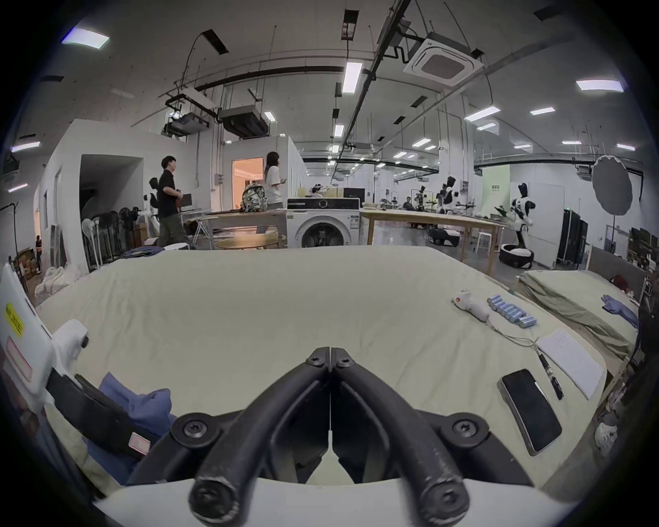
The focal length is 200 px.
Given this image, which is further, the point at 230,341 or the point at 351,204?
the point at 351,204

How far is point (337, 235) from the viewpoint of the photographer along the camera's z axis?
1609 mm

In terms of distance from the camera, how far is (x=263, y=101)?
223.59 inches

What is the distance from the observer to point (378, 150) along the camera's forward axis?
754.4 centimetres

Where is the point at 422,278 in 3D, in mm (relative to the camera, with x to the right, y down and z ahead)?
(332, 52, 645)

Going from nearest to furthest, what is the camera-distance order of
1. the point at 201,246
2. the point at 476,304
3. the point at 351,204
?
the point at 476,304, the point at 351,204, the point at 201,246

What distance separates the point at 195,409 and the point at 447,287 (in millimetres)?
707

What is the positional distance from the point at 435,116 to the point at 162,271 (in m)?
8.599

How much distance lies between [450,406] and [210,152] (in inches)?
278.06

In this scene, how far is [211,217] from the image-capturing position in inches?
61.24

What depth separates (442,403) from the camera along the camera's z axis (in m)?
0.201

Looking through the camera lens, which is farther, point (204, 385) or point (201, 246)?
point (201, 246)

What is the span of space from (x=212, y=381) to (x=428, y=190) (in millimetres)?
7595

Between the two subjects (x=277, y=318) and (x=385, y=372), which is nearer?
(x=385, y=372)

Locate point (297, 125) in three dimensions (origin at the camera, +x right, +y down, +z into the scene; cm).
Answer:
(-147.1, -635.0, 745.6)

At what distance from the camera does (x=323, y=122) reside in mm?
7375

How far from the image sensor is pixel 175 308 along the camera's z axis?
42.0cm

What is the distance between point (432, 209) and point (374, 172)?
124.47 inches

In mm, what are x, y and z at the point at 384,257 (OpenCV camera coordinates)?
(259, -29, 892)

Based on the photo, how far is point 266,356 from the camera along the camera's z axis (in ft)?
1.023

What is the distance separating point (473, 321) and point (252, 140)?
7.266 metres

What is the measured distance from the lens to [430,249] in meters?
1.069

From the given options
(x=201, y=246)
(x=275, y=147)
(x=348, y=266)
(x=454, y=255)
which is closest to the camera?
(x=348, y=266)
